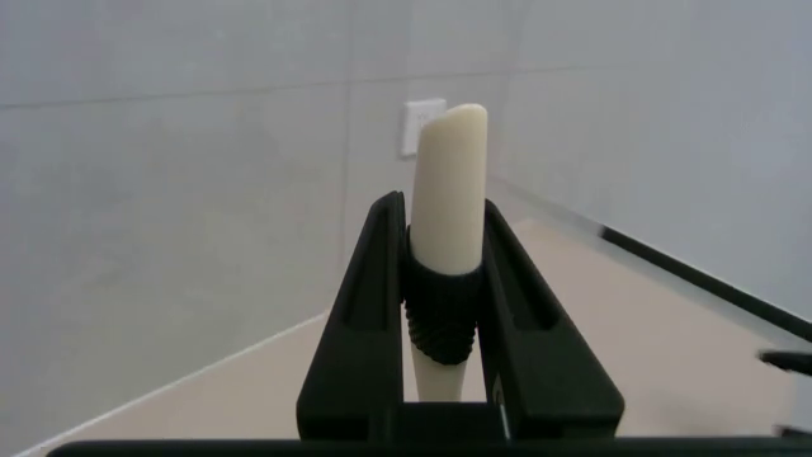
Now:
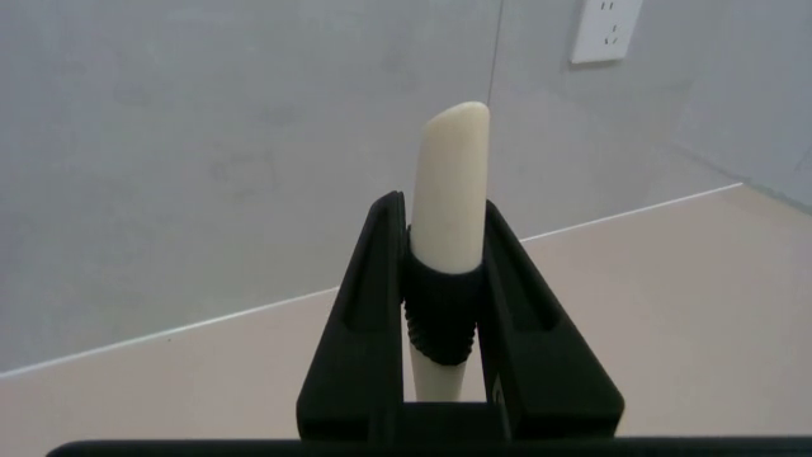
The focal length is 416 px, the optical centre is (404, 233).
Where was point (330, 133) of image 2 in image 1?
[222, 230]
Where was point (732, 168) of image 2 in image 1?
[532, 208]
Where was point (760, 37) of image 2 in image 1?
[532, 122]
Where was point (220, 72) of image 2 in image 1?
[122, 195]
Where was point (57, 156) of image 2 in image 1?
out of view
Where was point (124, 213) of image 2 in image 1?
[19, 330]
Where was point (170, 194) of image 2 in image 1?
[70, 304]
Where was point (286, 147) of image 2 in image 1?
[183, 247]
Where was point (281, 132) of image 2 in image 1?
[178, 235]
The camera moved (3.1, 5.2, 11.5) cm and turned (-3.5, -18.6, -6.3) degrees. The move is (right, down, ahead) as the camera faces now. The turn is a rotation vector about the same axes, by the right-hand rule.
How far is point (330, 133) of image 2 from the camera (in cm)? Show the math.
Same point in image 1: (222, 230)
Lens distortion: small
Corrected for the turn = (222, 230) rotated by (3.5, 18.6, 6.3) degrees = (369, 194)
Shift in y = 194 - 133 = 61 px
Pixels from centre = 194 - 233 = -39 px
Depth = (focal length * move down - pixels from centre * move ahead) / shift = (416 * 5.2 - (-39) * 11.5) / 61 = (2163.2 - (-448.5)) / 61 = 2611.7 / 61 = 42.8 cm
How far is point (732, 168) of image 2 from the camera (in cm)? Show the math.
Same point in image 1: (532, 208)
Lens distortion: small
Corrected for the turn = (532, 208) rotated by (3.5, 18.6, 6.3) degrees = (708, 201)
Shift in y = 201 - 168 = 33 px
Pixels from centre = 201 - 233 = -32 px
Depth = (focal length * move down - pixels from centre * move ahead) / shift = (416 * 5.2 - (-32) * 11.5) / 33 = (2163.2 - (-368)) / 33 = 2531.2 / 33 = 76.7 cm
